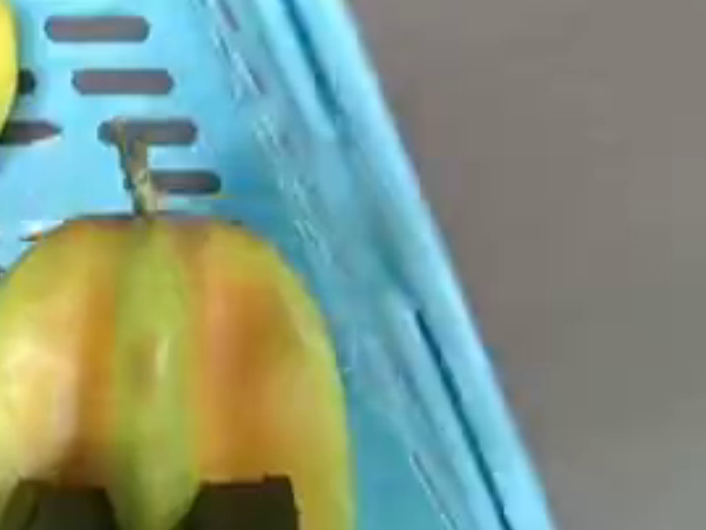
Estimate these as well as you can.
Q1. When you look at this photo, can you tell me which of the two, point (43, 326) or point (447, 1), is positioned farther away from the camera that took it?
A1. Point (447, 1)

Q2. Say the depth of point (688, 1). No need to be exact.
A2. 40 cm

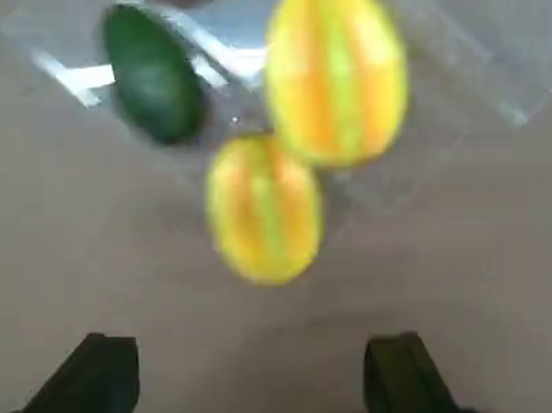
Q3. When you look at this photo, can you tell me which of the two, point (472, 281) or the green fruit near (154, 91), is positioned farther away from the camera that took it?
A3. Point (472, 281)

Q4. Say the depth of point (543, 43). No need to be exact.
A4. 41 cm

